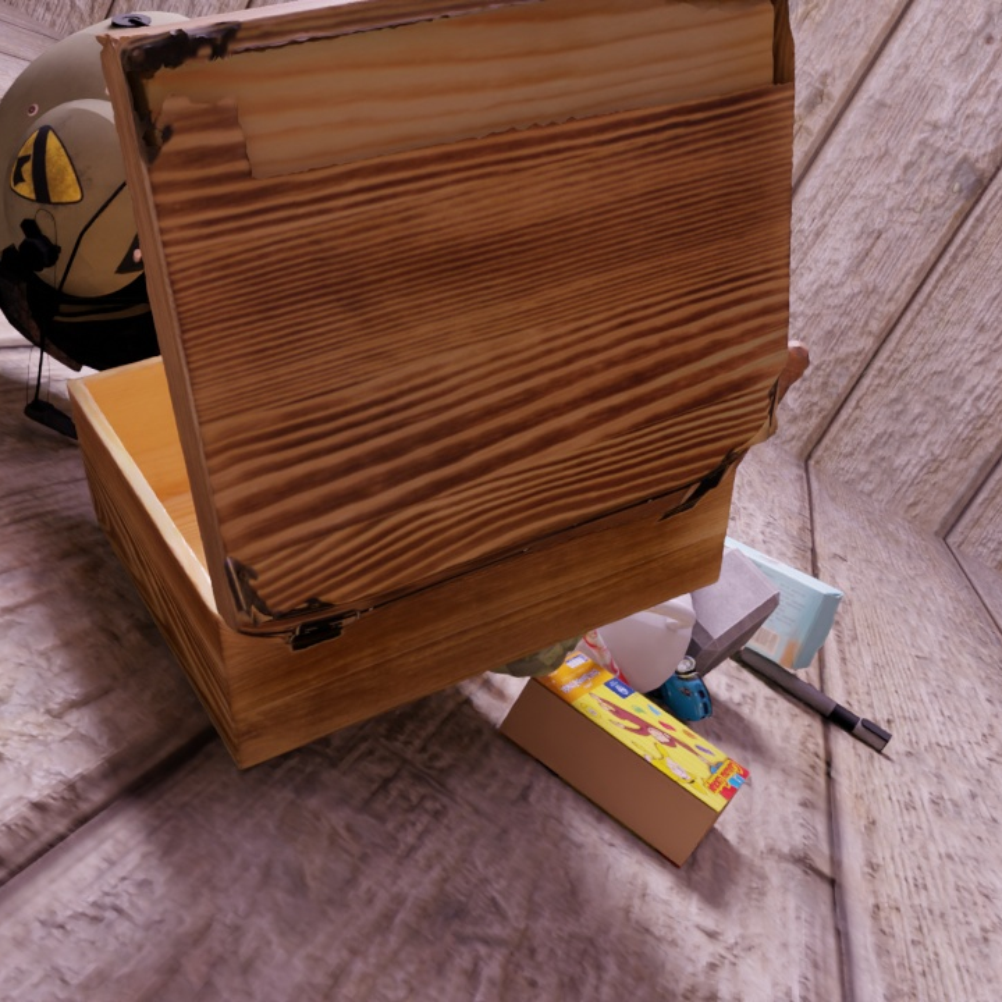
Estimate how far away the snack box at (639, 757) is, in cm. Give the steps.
Edge pixels: (528, 681), (716, 821)
Real size parallel to the image plane ≈ 13.9 cm
Apparent size = √((716 − 528)² + (821 − 681)²) = 234 px
Focal length ≈ 1280 px
Distance = focal length × real size / apparent size = 1280 × 13.9 / 234 = 76.0 cm
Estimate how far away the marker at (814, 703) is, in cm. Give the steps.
Edge pixels: (738, 652), (886, 744)
Real size parallel to the image plane ≈ 15.2 cm
Apparent size = √((886 − 738)² + (744 − 652)²) = 174 px
Distance = focal length × real size / apparent size = 1280 × 15.2 / 174 = 111.8 cm
